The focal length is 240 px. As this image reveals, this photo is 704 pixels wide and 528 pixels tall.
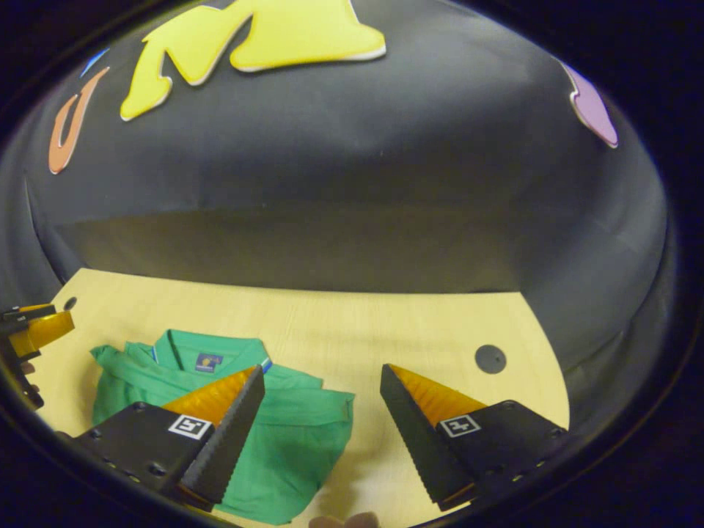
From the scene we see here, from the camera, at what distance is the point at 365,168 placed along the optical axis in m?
0.196

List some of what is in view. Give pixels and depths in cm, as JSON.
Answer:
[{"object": "green shirt", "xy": [262, 433], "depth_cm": 16.2}]

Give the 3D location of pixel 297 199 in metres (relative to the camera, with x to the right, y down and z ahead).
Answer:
(-0.053, -0.073, 0.222)

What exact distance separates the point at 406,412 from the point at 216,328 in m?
0.284

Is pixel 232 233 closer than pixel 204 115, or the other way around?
pixel 204 115

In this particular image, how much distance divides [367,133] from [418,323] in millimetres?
277

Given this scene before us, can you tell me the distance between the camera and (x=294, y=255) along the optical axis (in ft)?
0.955

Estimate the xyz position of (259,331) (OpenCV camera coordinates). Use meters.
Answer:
(-0.123, 0.103, 0.285)

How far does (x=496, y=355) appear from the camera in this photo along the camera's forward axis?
0.266 meters

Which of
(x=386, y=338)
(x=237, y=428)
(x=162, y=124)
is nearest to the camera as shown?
(x=237, y=428)

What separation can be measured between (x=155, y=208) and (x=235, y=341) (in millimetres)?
227

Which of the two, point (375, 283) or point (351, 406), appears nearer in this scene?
point (351, 406)

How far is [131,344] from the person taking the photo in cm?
20.9

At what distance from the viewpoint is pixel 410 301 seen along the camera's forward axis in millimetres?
355

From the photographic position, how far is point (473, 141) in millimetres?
168

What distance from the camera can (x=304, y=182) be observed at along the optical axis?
0.678 feet

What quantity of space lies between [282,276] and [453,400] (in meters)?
0.290

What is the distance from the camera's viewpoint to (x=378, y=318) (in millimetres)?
322
